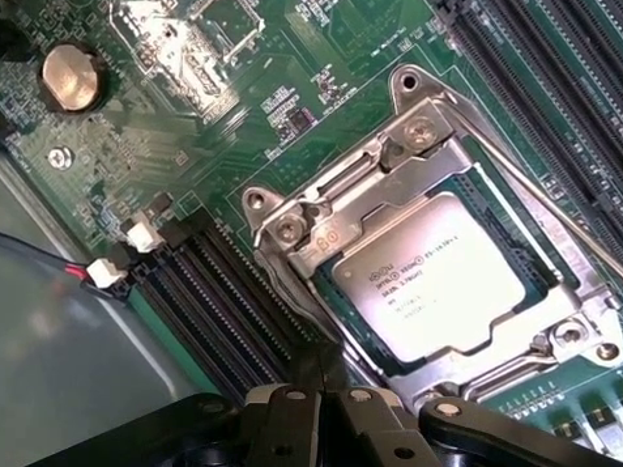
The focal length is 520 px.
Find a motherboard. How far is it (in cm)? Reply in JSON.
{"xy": [187, 50], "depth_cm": 15.4}
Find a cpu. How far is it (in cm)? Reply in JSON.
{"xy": [443, 275], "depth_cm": 14.5}
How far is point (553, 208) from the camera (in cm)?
11.7
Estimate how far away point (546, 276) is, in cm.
14.2
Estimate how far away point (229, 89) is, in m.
0.154
